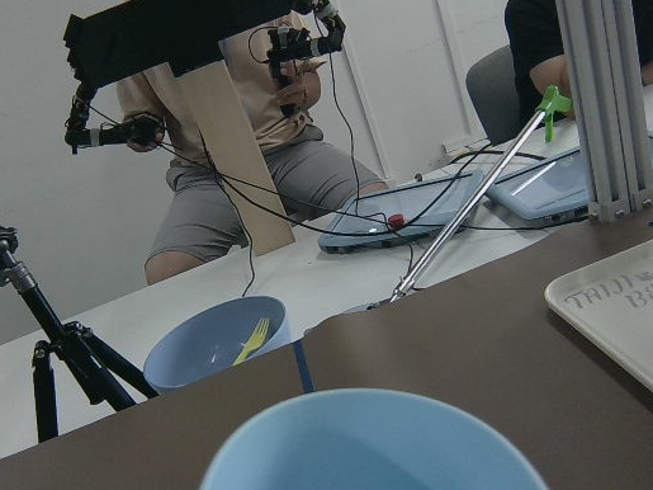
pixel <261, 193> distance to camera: 1204 mm
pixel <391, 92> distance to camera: 2533 mm
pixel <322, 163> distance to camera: 1510 mm
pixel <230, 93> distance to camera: 1143 mm
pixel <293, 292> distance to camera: 1027 mm
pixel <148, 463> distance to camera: 551 mm
